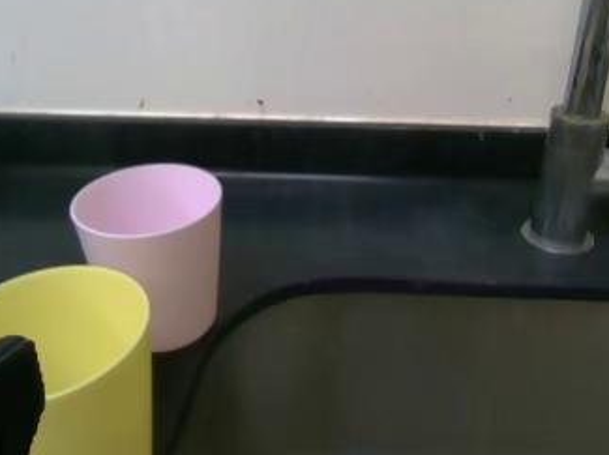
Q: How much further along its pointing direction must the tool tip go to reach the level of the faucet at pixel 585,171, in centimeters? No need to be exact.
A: Roughly 27 centimeters ahead of the tips.
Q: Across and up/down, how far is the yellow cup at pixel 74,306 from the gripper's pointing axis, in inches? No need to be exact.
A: To line the gripper up with the yellow cup at pixel 74,306 in its own frame, it should move 5 inches left and 4 inches down.
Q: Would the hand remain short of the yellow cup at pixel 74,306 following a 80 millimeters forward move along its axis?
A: yes
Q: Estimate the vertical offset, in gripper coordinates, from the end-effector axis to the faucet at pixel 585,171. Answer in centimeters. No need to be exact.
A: The TCP, moving up or down in the gripper frame to center on the faucet at pixel 585,171, needs to go 11 centimeters down.
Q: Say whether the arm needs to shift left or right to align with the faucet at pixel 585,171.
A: Right, no doubt.
